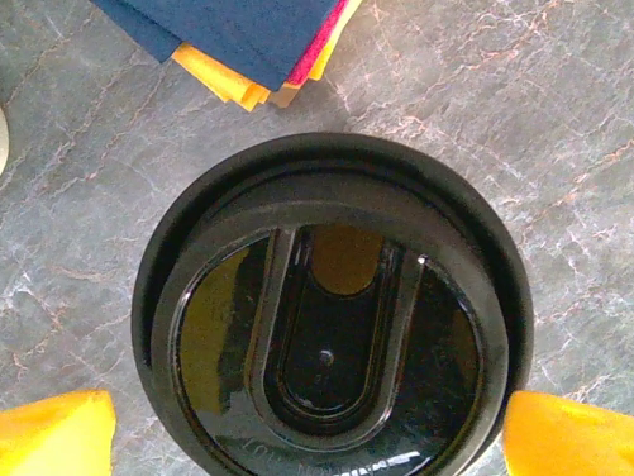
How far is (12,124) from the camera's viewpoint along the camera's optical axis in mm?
214

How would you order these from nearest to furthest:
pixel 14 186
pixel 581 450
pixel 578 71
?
pixel 581 450, pixel 578 71, pixel 14 186

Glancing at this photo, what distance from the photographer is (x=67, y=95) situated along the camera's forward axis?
21.0 centimetres

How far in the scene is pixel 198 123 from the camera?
0.209 metres

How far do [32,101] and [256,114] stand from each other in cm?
9.9

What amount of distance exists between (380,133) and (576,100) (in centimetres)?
7.9

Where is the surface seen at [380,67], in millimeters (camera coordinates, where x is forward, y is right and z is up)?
(200, 26, 69)

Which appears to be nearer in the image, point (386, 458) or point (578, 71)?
point (386, 458)

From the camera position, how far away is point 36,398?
0.795ft

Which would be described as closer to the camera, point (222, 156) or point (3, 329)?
point (222, 156)

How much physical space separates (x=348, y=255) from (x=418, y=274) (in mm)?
14

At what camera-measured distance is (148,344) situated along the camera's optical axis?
111 millimetres

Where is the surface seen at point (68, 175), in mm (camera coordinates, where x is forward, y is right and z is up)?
(217, -111, 28)

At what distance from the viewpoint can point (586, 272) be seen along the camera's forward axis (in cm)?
21.2

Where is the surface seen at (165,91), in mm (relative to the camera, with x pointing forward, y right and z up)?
(207, -64, 62)

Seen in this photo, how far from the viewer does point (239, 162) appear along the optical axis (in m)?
0.102

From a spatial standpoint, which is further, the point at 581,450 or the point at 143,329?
the point at 143,329

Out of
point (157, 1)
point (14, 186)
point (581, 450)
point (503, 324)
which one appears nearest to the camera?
point (581, 450)

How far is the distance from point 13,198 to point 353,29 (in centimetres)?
16.9

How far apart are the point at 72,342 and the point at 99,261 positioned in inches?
1.73

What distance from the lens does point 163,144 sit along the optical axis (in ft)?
0.695

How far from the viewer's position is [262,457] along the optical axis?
0.367ft

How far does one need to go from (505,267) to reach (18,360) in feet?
0.774
